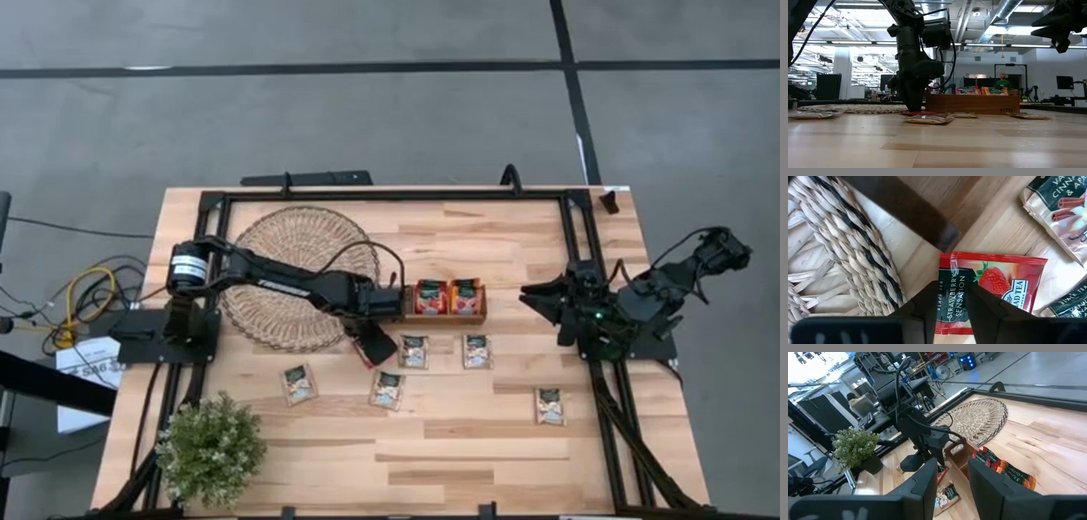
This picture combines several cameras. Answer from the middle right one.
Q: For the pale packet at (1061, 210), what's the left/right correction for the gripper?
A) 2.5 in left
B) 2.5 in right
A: B
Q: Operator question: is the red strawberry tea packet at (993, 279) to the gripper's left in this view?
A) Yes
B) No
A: B
